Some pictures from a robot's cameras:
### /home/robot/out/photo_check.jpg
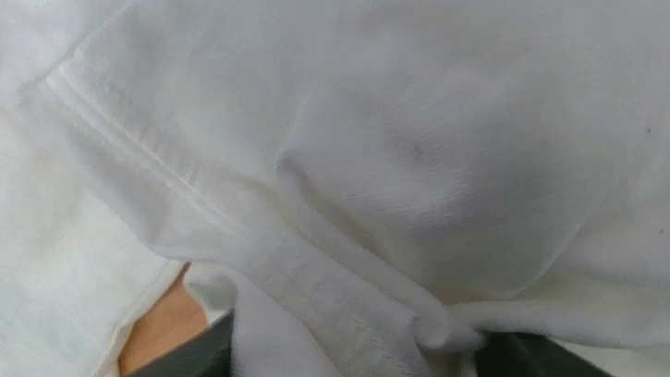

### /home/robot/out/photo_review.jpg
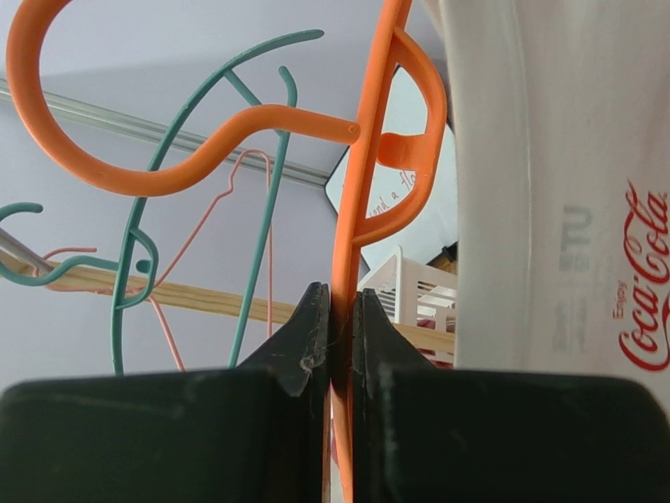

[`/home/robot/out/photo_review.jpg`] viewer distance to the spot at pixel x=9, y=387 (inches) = 30
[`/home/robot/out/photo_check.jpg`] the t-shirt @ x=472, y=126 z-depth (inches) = 5
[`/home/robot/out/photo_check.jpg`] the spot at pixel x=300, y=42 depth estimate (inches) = 5
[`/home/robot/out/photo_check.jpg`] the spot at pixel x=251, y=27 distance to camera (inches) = 5
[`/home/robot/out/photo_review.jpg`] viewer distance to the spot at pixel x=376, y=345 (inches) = 4
